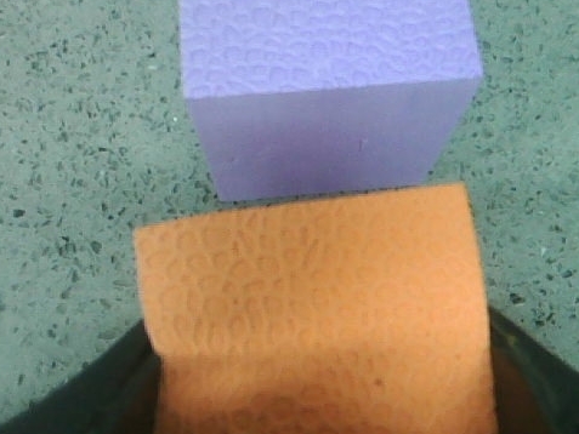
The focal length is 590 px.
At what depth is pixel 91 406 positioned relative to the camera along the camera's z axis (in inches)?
3.22

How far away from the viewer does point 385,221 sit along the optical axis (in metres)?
0.103

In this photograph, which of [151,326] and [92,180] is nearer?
[151,326]

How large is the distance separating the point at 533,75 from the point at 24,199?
0.158 meters

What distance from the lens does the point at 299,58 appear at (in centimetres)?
11.9

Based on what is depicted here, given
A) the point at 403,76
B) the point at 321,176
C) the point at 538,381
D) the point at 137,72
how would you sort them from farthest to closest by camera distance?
the point at 137,72 → the point at 321,176 → the point at 403,76 → the point at 538,381

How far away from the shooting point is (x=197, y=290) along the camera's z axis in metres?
0.099

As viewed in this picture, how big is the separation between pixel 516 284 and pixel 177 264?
104 mm

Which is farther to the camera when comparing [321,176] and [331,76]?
[321,176]

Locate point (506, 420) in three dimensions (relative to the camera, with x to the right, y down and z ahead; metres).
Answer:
(0.034, 0.031, 0.091)

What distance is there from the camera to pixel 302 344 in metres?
0.097

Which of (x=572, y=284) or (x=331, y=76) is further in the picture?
(x=572, y=284)

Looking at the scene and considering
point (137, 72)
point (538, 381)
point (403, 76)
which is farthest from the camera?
point (137, 72)

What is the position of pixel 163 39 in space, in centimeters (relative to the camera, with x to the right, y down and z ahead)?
(-4.0, -5.6, 19.2)

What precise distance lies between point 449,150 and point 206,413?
4.53 inches

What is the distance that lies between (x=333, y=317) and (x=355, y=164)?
6.4cm

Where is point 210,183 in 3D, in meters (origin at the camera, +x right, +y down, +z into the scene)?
(-0.023, -0.010, 0.175)

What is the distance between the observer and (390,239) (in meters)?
0.102

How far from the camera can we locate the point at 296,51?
120 millimetres

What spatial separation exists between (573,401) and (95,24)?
175 millimetres

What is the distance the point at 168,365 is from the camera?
97 millimetres

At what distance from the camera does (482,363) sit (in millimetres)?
96

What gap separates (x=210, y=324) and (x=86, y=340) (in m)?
0.077
